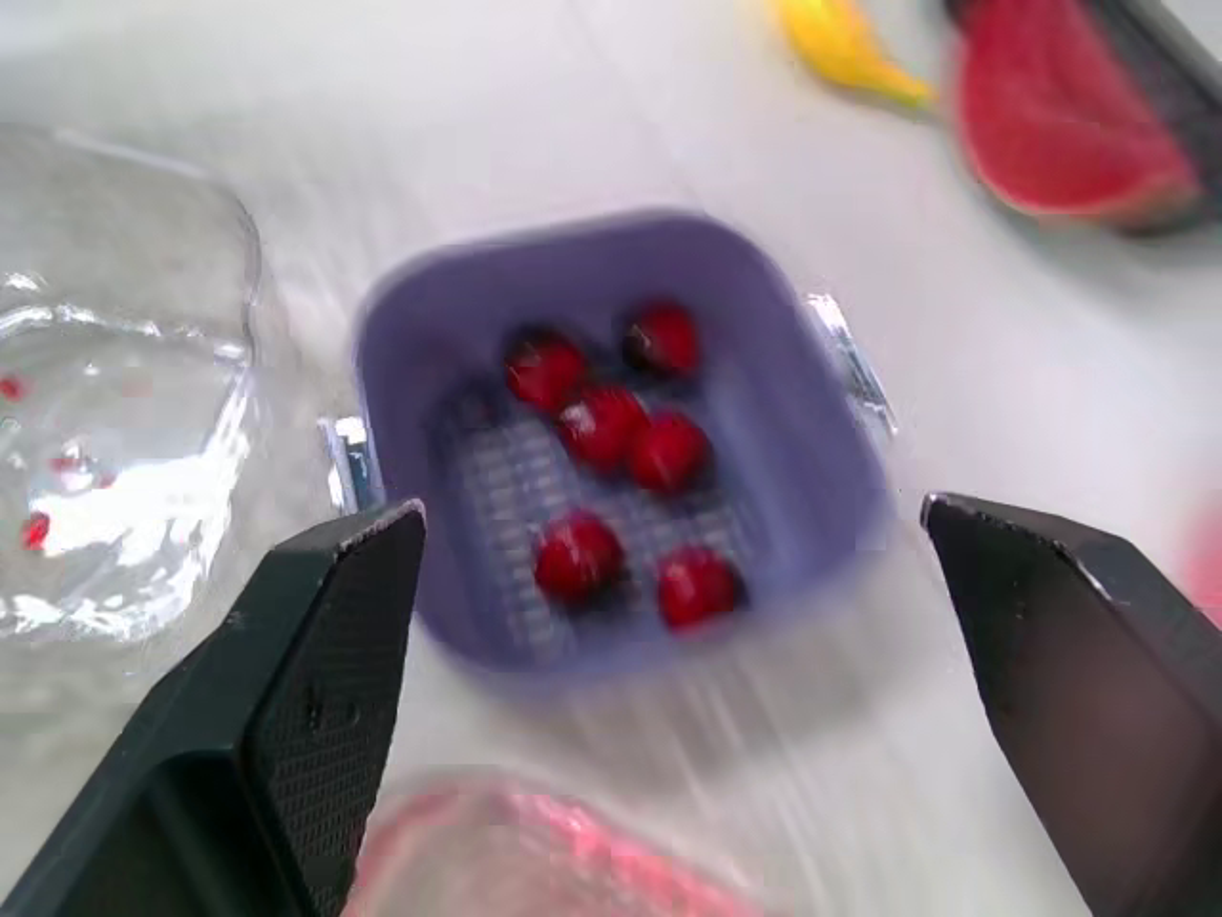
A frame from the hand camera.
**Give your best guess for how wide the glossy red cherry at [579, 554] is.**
3.1 cm

